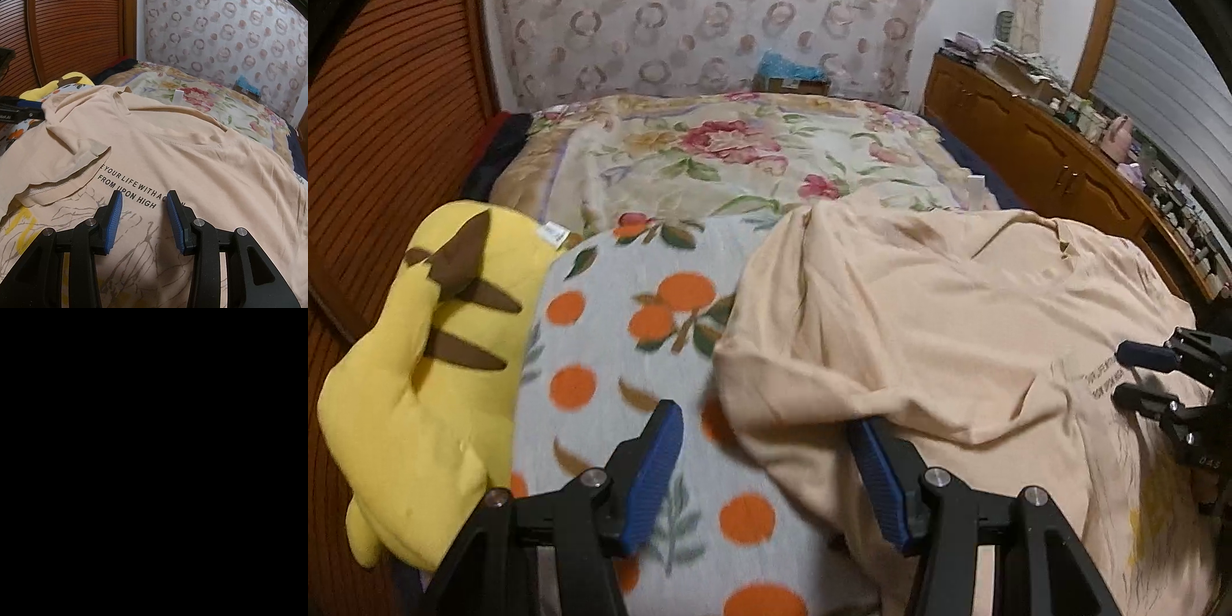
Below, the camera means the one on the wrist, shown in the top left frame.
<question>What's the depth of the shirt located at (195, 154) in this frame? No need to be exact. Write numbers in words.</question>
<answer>Sixteen centimetres</answer>
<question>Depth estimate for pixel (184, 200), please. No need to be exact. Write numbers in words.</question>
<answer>Thirteen centimetres</answer>
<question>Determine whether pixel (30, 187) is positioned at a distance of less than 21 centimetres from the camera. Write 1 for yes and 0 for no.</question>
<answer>1</answer>
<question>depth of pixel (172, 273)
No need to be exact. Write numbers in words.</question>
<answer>Eight centimetres</answer>
